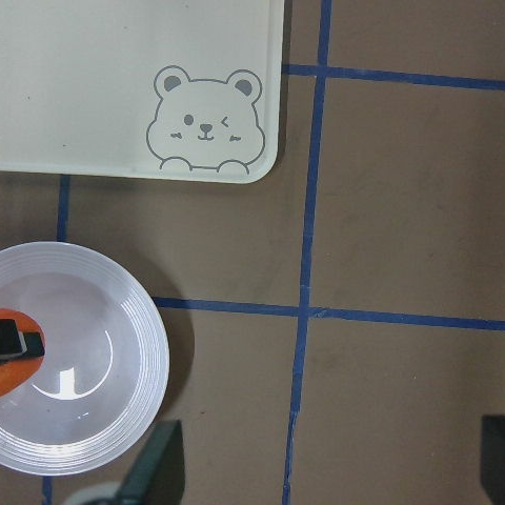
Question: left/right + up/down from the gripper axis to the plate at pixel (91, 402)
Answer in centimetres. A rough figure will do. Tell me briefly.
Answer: The gripper should go 21 centimetres left and 12 centimetres down.

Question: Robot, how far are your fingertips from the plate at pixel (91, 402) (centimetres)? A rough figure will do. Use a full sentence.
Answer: Measured at the fingertips, my distance to the plate at pixel (91, 402) is 40 centimetres.

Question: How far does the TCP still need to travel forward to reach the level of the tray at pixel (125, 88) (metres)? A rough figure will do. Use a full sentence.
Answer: The approach-axis offset between the TCP and the tray at pixel (125, 88) is 0.34 metres.

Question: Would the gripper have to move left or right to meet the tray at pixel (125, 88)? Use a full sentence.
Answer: The lateral correction needed for the tray at pixel (125, 88) is to the left.

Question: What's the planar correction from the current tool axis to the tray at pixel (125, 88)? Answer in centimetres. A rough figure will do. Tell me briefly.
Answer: Move 18 centimetres left and 19 centimetres up.

